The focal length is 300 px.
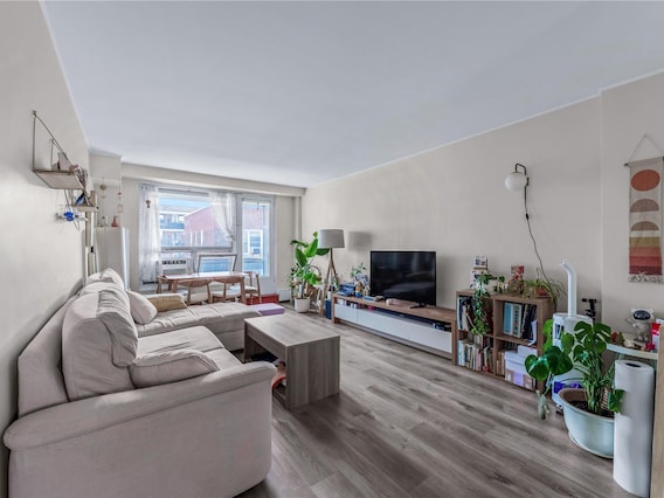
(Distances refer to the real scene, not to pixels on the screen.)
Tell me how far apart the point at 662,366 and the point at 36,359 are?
102 inches

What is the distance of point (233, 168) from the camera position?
4.59 metres

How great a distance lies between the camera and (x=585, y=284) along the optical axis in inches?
92.7

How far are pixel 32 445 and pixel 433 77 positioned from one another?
8.85 feet

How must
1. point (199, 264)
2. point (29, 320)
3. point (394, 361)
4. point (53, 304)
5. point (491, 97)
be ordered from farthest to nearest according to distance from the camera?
point (199, 264)
point (394, 361)
point (491, 97)
point (53, 304)
point (29, 320)

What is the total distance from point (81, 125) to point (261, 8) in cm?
255

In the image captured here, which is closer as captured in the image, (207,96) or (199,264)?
(207,96)

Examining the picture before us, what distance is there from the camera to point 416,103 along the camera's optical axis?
2439 mm

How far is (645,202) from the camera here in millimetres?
1960

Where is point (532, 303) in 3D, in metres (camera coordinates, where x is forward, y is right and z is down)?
(2.41, 1.67, 0.45)

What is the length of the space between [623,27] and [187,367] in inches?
113

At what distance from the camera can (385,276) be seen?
4.04 m

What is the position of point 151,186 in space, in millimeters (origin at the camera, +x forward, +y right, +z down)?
(4961, -2868, -1000)

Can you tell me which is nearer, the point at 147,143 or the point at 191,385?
the point at 191,385

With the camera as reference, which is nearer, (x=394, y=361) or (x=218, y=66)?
(x=218, y=66)

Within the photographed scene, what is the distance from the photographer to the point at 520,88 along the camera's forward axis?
2186 millimetres

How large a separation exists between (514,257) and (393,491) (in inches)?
89.7

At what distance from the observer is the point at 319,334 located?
2547mm

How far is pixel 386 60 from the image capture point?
1.87 meters

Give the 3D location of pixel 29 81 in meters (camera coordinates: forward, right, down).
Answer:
(1.37, -1.30, -0.73)

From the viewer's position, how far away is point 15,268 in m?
1.18

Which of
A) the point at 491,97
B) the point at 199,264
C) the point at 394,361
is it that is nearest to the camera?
the point at 491,97

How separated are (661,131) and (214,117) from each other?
340 cm
